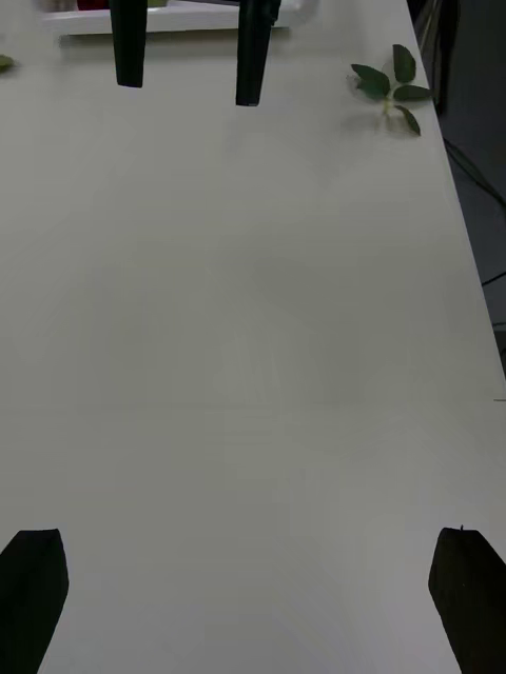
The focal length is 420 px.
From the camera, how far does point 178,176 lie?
0.45 metres

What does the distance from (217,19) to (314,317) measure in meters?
0.40

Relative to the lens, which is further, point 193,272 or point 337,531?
point 193,272

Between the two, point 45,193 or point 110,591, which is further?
point 45,193

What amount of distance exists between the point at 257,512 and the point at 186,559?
2.52 inches

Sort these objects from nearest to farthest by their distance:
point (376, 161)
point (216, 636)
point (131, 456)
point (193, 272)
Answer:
point (216, 636) → point (131, 456) → point (193, 272) → point (376, 161)

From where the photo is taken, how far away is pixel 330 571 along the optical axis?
0.31 m

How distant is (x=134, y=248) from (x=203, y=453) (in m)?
0.21

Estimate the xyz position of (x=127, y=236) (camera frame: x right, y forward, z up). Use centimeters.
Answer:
(-12.6, 42.0, 10.3)

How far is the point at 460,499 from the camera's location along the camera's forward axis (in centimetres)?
32.6

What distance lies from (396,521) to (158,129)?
470 mm

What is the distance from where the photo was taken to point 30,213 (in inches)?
17.01

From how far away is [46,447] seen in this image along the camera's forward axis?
0.34 m

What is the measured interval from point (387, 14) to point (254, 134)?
0.916 ft

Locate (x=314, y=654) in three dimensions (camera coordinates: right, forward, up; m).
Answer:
(0.045, 0.289, -0.225)

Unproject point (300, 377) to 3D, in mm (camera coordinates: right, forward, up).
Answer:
(44, 363, -35)

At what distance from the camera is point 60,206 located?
43.4 cm

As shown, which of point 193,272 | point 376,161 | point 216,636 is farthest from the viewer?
point 376,161

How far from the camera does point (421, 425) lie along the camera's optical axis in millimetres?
347

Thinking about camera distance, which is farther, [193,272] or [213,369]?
[193,272]

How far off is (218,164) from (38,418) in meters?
0.32

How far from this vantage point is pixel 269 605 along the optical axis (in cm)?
30.0

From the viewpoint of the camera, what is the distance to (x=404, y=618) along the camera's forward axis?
29.6 cm
